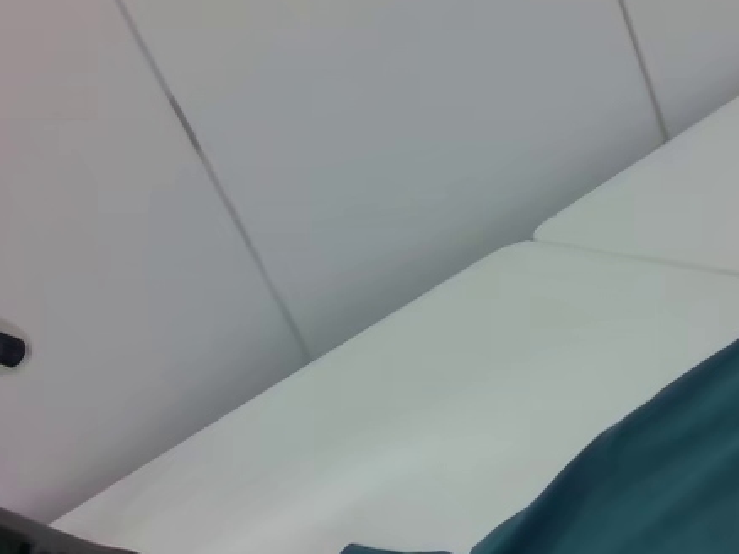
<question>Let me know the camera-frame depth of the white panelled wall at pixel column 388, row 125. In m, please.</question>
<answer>0.87 meters</answer>
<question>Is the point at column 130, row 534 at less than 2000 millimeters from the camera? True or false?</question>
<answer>true</answer>
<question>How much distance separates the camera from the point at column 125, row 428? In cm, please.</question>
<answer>86 centimeters</answer>
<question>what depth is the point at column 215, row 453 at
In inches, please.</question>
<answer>30 inches</answer>
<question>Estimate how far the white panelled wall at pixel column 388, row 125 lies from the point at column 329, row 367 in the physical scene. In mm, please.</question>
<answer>216 millimeters</answer>
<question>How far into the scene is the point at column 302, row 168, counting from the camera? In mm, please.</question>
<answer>861 millimeters</answer>
